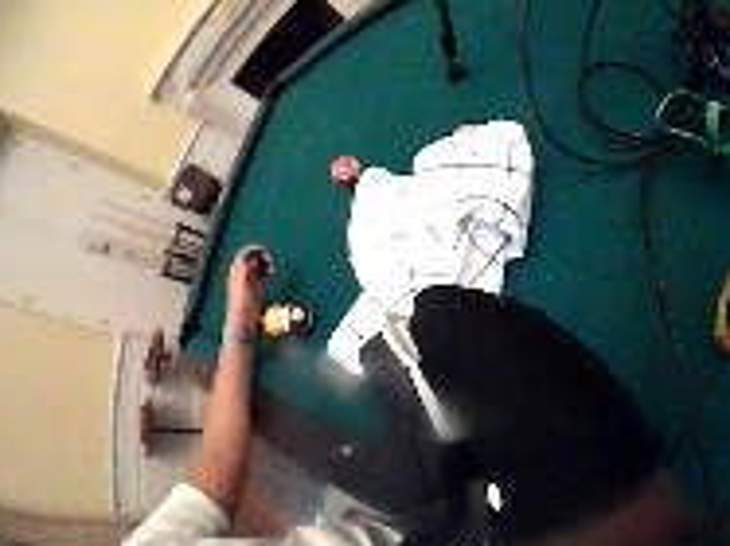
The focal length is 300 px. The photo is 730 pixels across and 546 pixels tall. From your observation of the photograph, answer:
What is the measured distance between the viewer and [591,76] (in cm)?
30.7

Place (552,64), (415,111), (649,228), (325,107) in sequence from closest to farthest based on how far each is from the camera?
1. (649,228)
2. (552,64)
3. (415,111)
4. (325,107)

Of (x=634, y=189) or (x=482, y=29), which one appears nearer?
(x=634, y=189)

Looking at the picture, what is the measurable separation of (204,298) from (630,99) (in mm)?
1145

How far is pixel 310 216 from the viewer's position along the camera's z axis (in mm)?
639

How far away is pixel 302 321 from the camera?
1.705ft

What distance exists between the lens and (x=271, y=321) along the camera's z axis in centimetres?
54.7

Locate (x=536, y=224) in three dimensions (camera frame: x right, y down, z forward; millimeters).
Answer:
(199, -59, 319)

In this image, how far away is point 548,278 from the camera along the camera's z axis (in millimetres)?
294

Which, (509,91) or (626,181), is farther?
(509,91)

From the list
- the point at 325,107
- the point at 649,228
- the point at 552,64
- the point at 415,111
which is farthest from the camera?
the point at 325,107

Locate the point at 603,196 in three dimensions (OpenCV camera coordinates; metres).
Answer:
(0.261, -0.089, 0.272)

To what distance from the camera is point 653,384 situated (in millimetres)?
192

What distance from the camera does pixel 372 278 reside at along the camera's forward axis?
1.428 feet

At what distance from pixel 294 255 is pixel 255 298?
13.5 centimetres

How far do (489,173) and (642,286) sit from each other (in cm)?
20.4

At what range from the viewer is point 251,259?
55.1cm

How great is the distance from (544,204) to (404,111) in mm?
344

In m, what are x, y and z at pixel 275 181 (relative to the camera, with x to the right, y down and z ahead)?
(-0.250, -0.258, 0.815)

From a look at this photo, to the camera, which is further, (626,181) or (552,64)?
(552,64)

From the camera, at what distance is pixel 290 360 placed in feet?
1.776

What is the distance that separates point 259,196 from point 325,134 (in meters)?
0.289

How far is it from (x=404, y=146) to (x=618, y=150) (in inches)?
13.23
